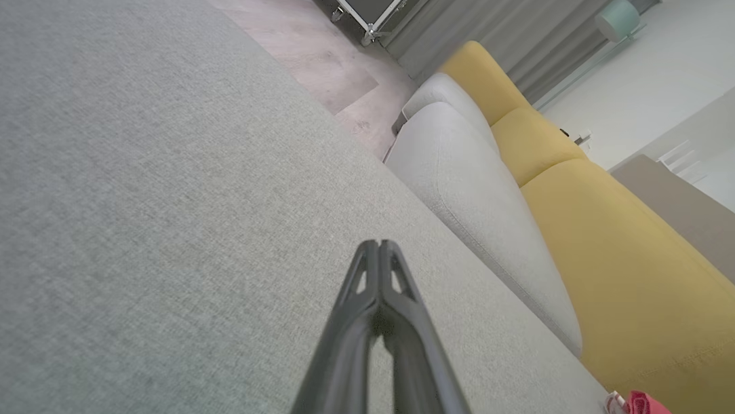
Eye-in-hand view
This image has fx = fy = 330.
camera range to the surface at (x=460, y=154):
0.901m.
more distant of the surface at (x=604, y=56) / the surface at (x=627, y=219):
The surface at (x=604, y=56).
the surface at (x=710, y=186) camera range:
1.482m.
